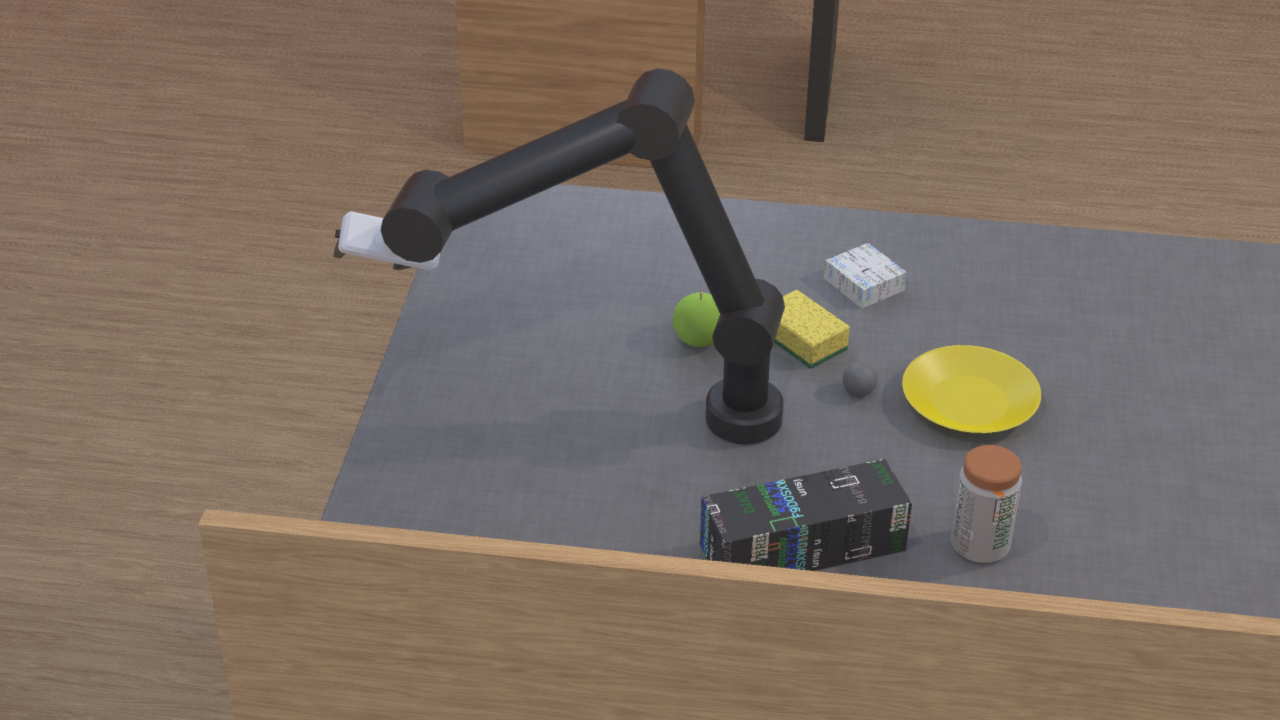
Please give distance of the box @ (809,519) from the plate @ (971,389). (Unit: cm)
36 cm
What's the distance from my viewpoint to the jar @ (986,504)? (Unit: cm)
197 cm
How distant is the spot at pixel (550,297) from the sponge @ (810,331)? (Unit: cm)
33 cm
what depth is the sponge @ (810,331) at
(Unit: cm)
228 cm
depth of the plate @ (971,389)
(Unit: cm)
225 cm
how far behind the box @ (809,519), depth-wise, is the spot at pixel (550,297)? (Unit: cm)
40 cm
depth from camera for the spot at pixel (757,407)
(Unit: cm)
216 cm
